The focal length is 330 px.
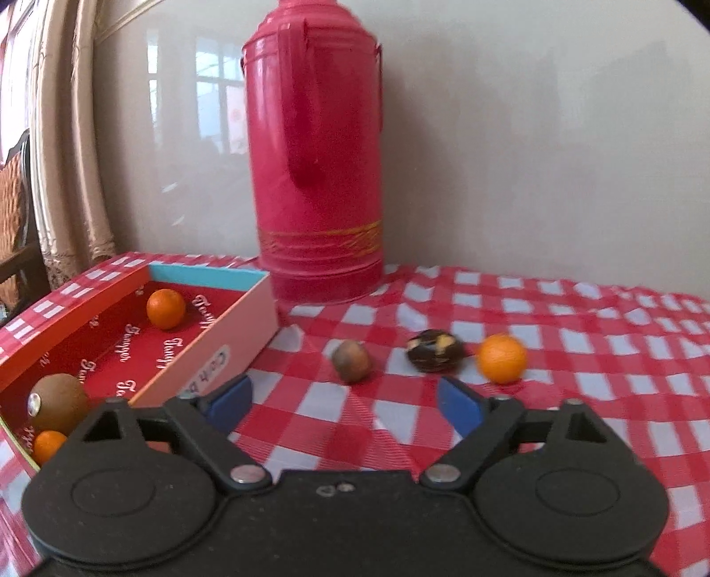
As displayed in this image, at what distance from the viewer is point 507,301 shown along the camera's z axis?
0.327 m

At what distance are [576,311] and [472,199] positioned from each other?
190mm

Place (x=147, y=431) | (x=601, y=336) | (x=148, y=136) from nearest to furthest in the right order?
(x=147, y=431)
(x=601, y=336)
(x=148, y=136)

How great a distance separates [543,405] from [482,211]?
0.279 meters

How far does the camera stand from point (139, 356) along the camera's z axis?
0.263 meters

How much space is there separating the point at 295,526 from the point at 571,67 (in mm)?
493

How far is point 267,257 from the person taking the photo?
348mm

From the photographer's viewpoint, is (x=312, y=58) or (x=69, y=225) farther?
(x=69, y=225)

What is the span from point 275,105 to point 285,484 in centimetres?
29.4

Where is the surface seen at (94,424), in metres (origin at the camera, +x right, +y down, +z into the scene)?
(-0.068, 0.034, 0.066)

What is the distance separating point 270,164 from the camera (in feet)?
0.953

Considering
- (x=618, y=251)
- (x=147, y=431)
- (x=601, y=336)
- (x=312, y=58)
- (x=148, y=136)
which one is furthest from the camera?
(x=148, y=136)

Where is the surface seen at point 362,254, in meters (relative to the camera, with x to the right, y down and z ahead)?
(0.017, -0.048, 0.339)

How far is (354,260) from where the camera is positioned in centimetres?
33.6

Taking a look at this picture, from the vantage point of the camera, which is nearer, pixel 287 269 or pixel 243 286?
pixel 243 286

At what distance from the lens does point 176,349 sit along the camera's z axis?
0.274 m

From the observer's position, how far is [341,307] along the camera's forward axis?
336 millimetres

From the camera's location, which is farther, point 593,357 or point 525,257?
point 525,257

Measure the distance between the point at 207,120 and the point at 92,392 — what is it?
0.440m

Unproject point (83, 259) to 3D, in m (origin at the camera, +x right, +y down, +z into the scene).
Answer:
(-0.572, -0.091, 0.550)

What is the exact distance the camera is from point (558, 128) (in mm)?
308

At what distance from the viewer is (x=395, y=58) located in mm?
334

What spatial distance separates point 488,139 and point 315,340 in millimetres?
317
